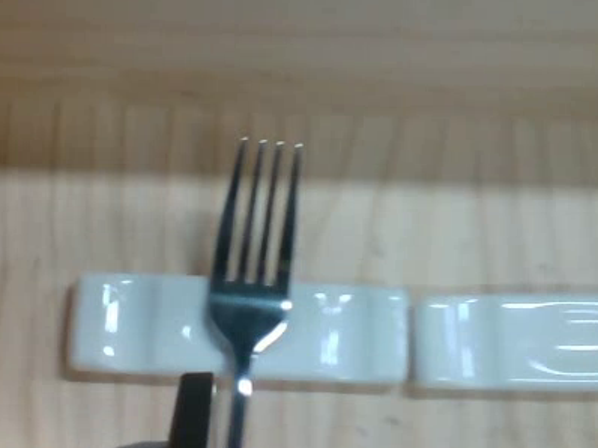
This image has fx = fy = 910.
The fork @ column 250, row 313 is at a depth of 31 cm.
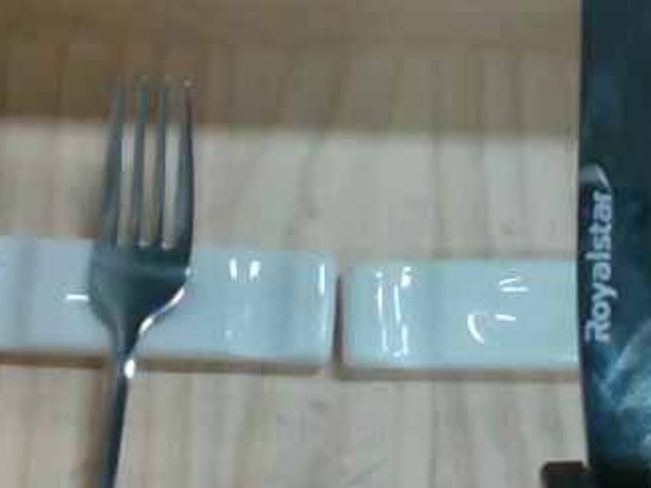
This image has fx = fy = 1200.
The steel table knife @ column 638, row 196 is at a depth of 17 cm.
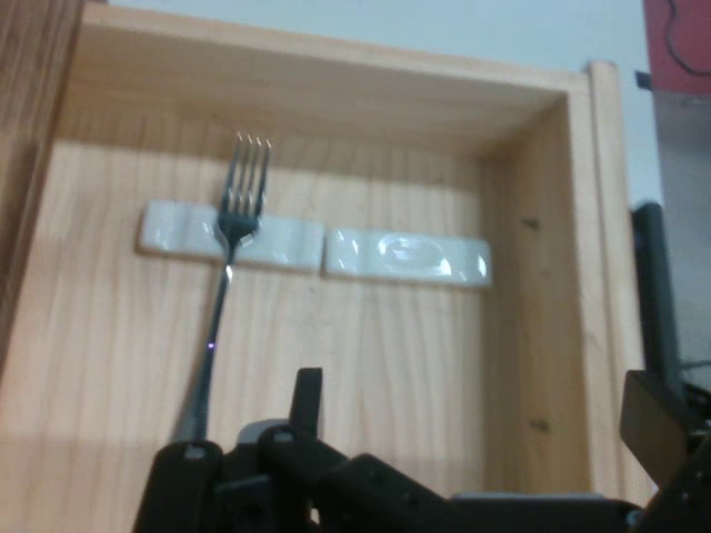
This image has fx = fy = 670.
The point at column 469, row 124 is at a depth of 46 cm.
